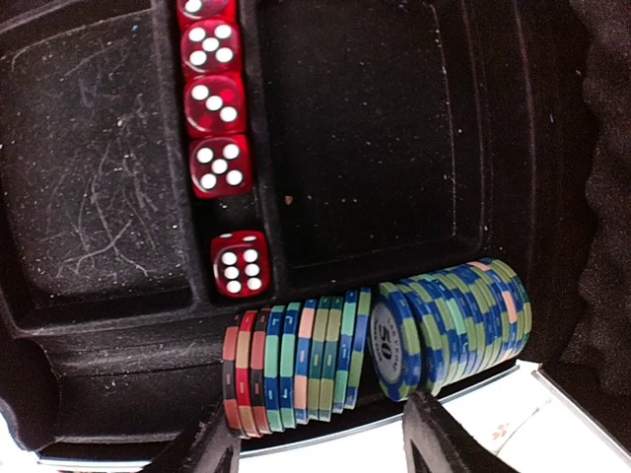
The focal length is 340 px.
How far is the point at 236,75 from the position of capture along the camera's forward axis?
0.266 feet

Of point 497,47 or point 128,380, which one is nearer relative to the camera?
point 497,47

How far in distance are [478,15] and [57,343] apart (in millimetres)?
188

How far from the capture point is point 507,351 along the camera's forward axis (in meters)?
0.096

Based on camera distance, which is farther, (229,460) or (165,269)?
(165,269)

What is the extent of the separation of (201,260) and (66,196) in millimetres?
52

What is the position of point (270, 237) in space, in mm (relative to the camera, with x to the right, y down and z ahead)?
(-13, 1, 95)

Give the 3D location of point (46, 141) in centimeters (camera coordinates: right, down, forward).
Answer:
(-8.7, -3.0, 8.1)

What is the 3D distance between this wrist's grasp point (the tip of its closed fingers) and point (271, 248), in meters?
0.050

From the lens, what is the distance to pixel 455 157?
113 mm

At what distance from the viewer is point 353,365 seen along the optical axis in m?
0.088

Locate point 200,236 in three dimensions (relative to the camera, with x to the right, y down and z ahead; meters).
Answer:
(-0.034, 0.000, 0.094)

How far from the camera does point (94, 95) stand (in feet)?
0.269

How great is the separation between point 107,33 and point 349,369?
0.125 metres

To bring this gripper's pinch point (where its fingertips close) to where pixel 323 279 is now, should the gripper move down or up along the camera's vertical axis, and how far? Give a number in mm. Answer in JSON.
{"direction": "up", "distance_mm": 38}

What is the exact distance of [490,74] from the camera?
9.0 cm

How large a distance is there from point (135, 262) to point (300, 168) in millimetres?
61

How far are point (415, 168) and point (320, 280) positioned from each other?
5.0 centimetres

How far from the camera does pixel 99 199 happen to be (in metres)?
0.091

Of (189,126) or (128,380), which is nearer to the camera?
(189,126)

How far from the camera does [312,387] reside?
0.280 feet

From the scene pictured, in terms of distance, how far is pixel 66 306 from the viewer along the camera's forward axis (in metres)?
0.093

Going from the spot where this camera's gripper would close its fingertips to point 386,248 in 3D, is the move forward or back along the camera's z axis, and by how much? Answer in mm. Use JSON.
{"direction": "forward", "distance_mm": 23}

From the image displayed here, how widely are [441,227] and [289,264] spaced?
0.057 meters

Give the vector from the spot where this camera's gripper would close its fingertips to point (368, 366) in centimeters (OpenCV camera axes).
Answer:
(1.7, -0.4, 2.3)
